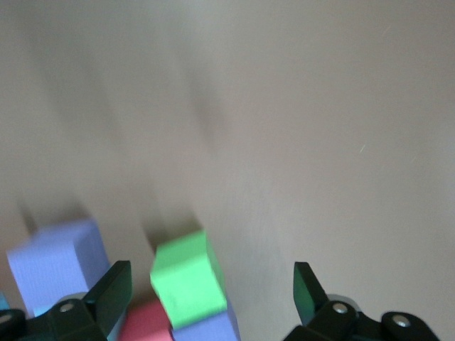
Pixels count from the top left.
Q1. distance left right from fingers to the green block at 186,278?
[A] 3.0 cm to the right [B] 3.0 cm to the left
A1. [B]

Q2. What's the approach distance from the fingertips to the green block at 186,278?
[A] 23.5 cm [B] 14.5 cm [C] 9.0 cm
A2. [C]

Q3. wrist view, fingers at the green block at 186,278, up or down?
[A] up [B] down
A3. [B]

